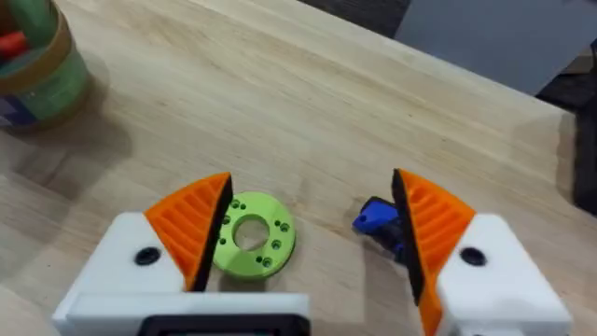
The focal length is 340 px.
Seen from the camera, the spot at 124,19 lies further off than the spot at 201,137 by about 7.3 cm.
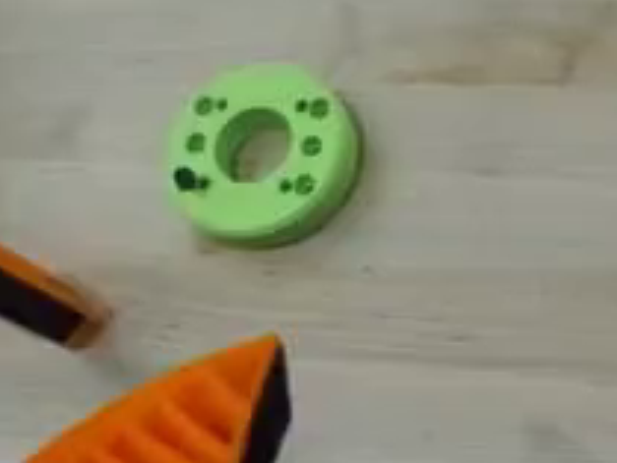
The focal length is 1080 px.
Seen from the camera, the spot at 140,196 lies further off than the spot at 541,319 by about 9.6 cm.
